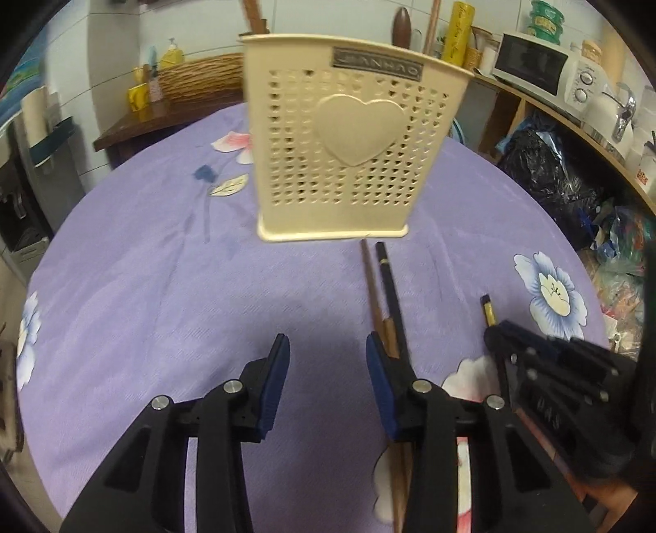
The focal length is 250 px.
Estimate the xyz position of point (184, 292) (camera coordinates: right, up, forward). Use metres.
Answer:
(-0.104, -0.013, 0.161)

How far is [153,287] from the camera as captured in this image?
15.9 cm

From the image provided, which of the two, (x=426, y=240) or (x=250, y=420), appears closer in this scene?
(x=250, y=420)

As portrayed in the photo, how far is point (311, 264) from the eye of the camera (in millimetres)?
190

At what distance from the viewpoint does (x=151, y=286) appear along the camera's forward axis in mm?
160

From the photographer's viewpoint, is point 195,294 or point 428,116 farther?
point 195,294

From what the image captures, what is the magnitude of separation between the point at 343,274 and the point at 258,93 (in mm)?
136

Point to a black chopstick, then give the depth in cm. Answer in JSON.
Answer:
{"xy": [390, 287], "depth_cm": 18.0}

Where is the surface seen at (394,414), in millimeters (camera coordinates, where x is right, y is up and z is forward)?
(20, -43, 67)

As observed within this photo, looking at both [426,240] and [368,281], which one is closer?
[368,281]

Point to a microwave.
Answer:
(533,66)

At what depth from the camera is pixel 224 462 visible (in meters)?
0.042

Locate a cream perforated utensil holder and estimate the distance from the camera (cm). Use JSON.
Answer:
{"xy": [340, 143], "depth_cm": 14.0}

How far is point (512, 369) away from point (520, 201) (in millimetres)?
304

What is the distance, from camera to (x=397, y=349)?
0.495 feet

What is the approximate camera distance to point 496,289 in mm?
194

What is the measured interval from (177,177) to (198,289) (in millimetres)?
179

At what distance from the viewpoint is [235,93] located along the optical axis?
558 mm

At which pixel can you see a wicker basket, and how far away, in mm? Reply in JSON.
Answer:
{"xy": [201, 78], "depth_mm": 455}

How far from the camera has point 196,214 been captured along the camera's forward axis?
0.211 m

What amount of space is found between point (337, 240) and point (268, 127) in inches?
4.28
